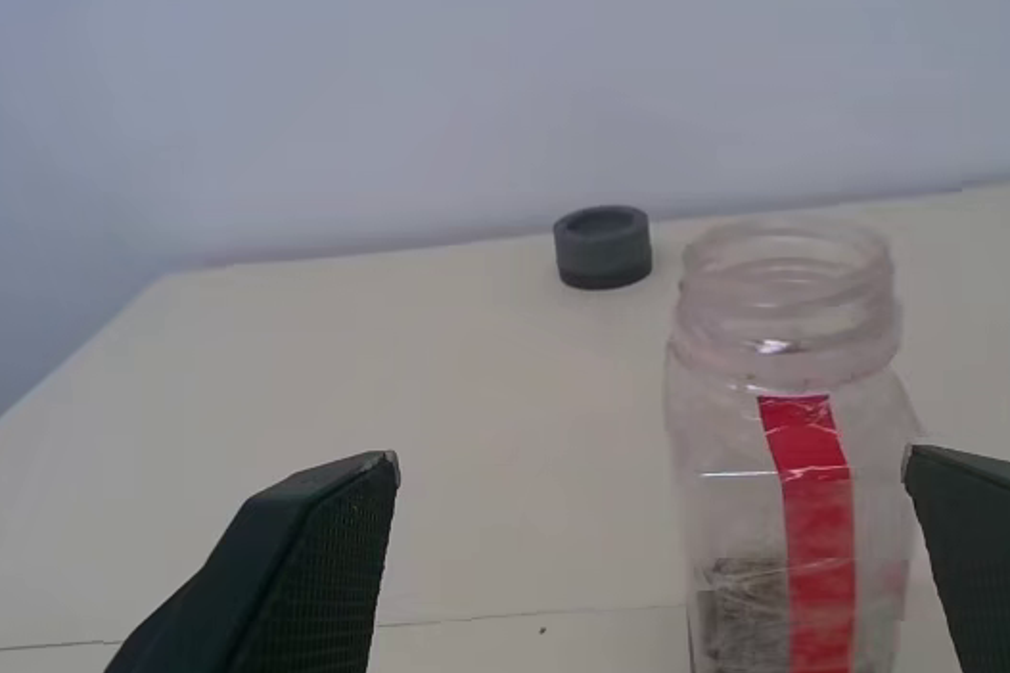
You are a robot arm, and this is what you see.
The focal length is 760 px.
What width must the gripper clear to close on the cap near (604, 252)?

approximately 0.063 metres

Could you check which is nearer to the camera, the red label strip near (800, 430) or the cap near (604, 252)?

the red label strip

